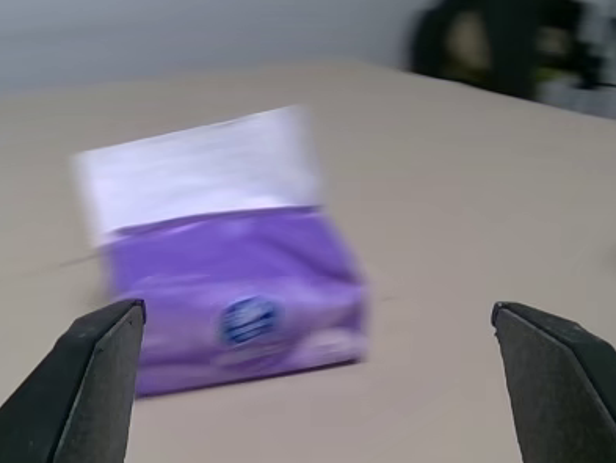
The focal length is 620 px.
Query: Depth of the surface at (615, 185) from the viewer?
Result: About 56.1cm
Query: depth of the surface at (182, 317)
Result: About 26.6cm
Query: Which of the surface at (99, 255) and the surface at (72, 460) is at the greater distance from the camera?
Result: The surface at (99, 255)
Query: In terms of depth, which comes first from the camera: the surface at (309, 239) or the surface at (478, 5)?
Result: The surface at (309, 239)
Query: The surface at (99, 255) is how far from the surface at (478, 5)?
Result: About 138.7cm
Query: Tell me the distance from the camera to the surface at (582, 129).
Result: About 73.5cm
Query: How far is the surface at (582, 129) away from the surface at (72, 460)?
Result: About 75.7cm
